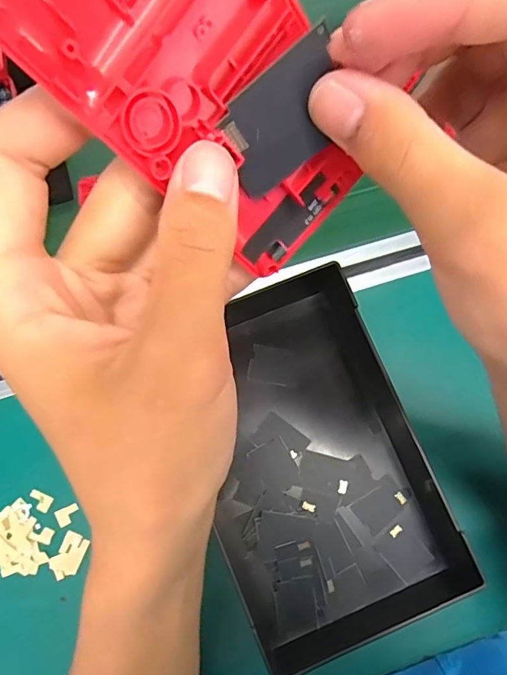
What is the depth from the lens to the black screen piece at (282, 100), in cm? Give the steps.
Edge pixels: (323, 23), (248, 197)
Physical size across the line of sight ≈ 5.7 cm
Size in pixels = √((323 − 248)² + (197 − 23)²) = 189 px
Focal length ≈ 460 px
Distance = focal length × physical size / size in pixels = 460 × 5.7 / 189 = 13.9 cm
